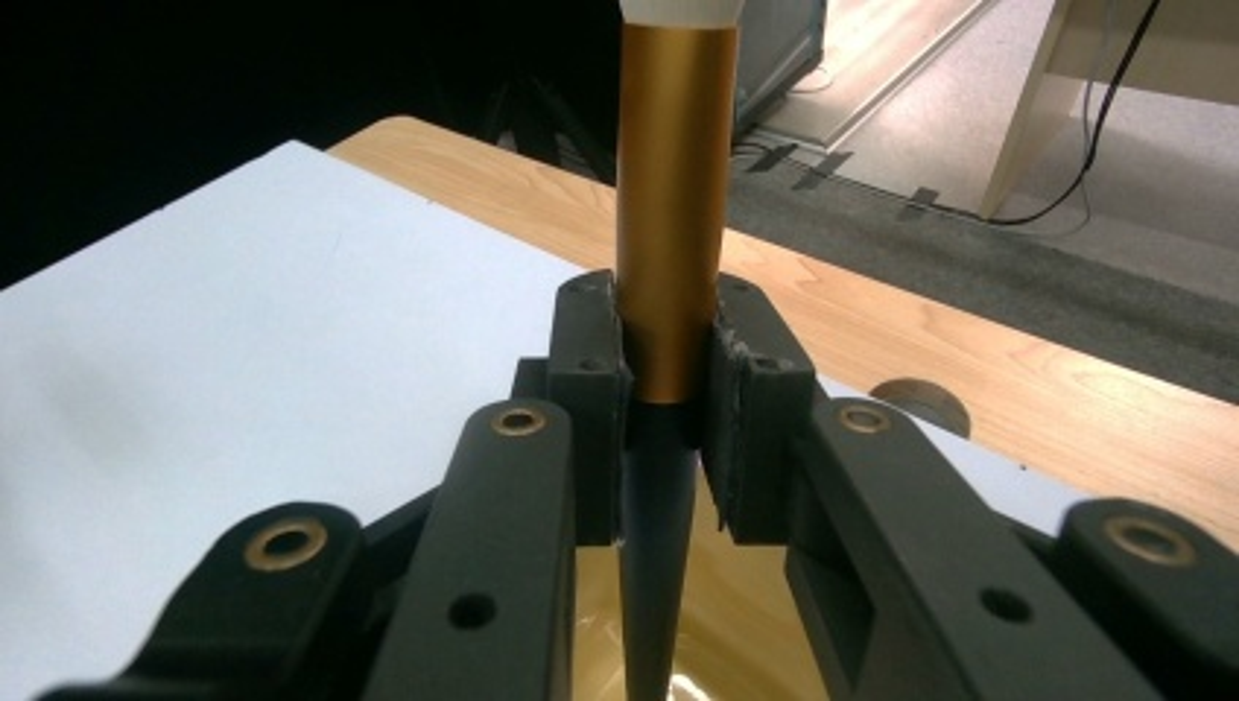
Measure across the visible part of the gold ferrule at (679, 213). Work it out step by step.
Physical size ≈ 1.5 cm
Opposite edges: (618, 211), (723, 216)
Size in the image = √((723 − 618)² + (216 − 211)²) = 105 px
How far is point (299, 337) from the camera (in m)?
0.382
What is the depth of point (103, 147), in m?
0.832
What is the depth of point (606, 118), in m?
1.541
